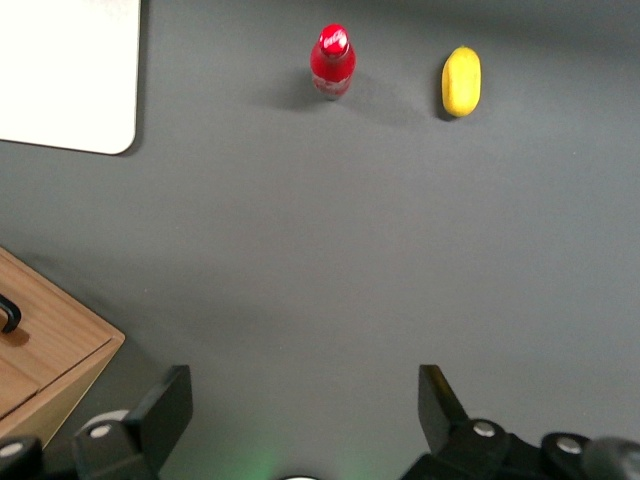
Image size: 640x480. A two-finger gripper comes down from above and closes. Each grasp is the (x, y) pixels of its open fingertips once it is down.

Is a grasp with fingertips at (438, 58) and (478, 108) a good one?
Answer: Yes

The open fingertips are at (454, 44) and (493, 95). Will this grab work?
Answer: No

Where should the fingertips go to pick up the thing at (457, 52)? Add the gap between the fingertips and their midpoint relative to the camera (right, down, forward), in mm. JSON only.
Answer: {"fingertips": [[440, 58], [475, 111]], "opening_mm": 87, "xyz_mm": [182, -212, 522]}

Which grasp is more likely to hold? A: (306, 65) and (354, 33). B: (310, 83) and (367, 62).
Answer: A

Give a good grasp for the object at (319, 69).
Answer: [[305, 64], [362, 45]]

